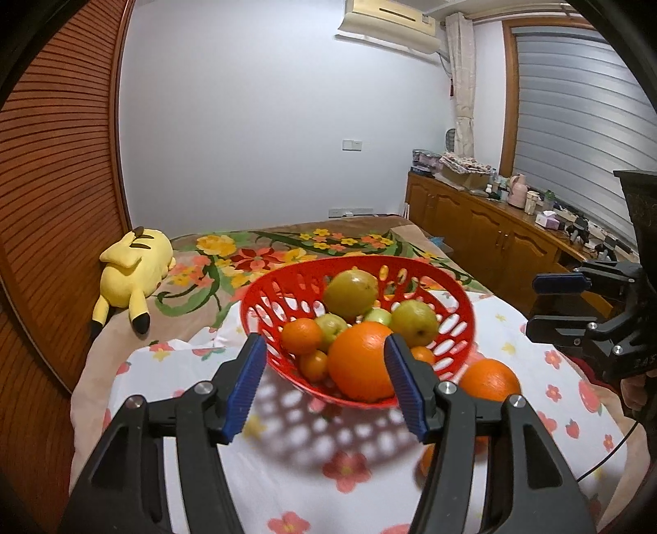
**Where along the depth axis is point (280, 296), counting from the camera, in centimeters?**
31cm or so.

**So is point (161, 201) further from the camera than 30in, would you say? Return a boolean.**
True

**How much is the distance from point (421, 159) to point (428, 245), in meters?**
Close to 1.11m.

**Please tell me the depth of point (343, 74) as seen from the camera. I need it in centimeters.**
154cm or so.

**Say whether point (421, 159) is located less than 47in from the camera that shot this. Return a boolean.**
False

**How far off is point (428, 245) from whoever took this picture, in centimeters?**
I'd estimate 130cm.

